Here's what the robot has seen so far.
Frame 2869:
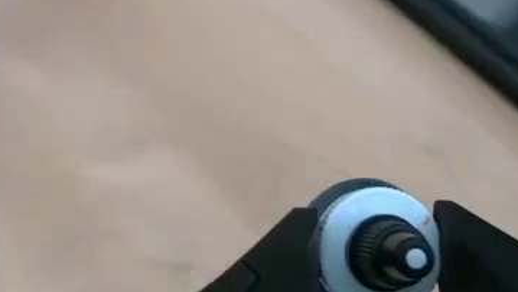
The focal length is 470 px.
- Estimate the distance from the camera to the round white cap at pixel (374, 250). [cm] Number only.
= 8.5
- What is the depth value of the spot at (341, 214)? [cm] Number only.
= 9.3
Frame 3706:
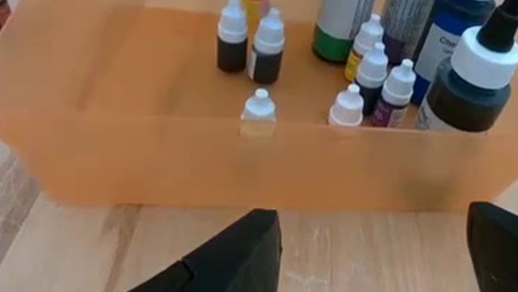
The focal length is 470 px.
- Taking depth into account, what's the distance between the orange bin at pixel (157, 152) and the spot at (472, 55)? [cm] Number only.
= 13.5
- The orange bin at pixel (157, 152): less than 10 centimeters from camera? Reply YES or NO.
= NO.
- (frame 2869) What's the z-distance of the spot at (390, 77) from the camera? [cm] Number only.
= 26.7
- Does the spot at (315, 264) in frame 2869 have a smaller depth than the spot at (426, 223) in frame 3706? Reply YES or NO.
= YES.
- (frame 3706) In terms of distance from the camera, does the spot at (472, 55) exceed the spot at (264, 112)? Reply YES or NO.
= NO.
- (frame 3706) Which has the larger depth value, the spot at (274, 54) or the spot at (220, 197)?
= spot at (274, 54)
